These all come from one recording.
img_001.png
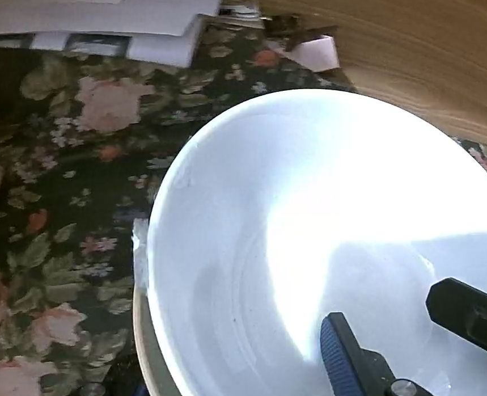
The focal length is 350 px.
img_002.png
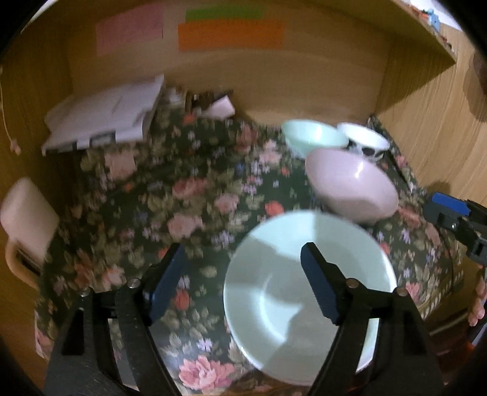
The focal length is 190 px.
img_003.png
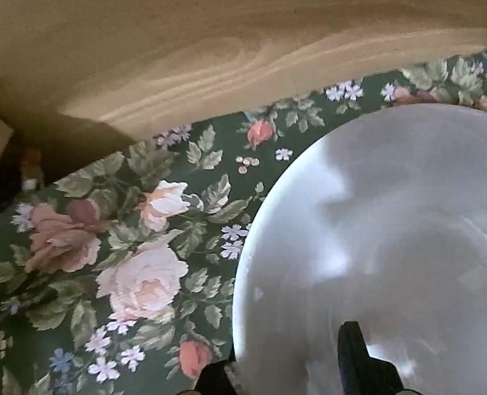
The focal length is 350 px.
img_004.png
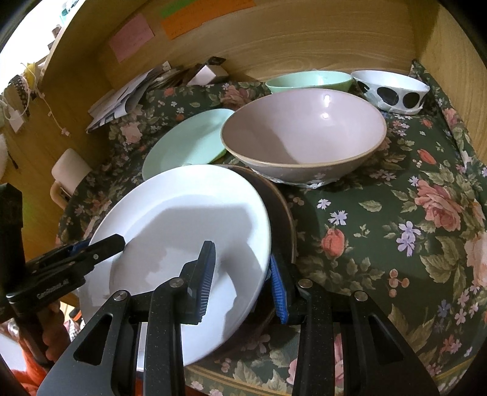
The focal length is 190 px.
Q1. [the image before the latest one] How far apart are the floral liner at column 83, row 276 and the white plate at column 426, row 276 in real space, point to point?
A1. 18.5 cm.

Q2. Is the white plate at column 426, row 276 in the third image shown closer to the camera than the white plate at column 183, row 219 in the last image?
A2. Yes.

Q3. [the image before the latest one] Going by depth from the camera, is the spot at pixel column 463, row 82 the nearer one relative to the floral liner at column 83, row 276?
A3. No.

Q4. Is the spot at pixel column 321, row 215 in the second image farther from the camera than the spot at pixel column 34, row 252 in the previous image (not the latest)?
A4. Yes.

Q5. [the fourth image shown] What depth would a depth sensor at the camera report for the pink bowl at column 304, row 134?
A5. 20.3 cm.

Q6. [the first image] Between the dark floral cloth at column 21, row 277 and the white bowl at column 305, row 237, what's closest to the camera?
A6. The white bowl.

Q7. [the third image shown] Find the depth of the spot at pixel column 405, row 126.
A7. 11.7 cm.

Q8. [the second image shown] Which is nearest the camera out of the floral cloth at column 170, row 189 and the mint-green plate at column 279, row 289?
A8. The mint-green plate.

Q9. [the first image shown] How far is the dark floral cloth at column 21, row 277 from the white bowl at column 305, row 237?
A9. 18.8 cm.

